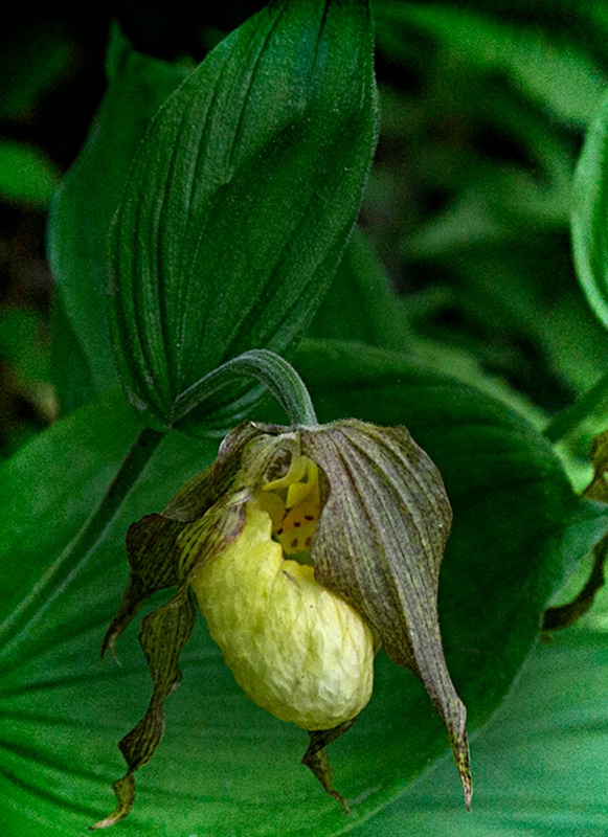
**Question:** Can you tell how far the flower stem near 260,372 is from the camera?
(a) 20 cm (b) 42 cm (c) 85 cm
**Answer:** (a) 20 cm

**Question:** How far away does point 391,487 sit from the point where this was shot?
(a) 30 cm (b) 19 cm (c) 46 cm
**Answer:** (b) 19 cm

**Question:** Can you tell how far point 463,462 is from the camera?
(a) 49 cm (b) 11 cm (c) 23 cm
**Answer:** (c) 23 cm

